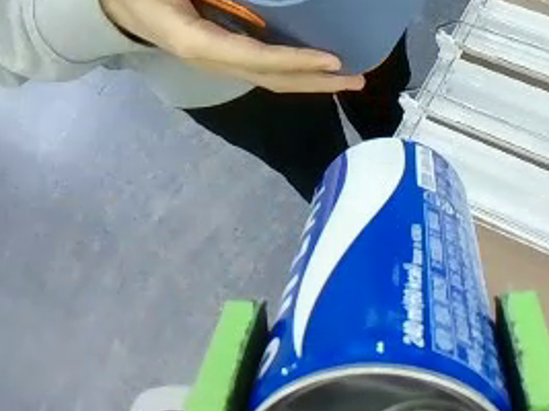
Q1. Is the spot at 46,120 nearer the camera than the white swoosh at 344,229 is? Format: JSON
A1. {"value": false}

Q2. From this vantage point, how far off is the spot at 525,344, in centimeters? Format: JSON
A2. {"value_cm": 12.6}

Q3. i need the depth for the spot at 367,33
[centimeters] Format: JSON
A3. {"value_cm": 43.4}

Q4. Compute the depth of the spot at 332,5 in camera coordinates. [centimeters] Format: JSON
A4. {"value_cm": 39.9}

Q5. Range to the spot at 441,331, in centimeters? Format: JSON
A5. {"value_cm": 12.1}

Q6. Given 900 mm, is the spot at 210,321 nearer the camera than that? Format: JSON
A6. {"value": false}

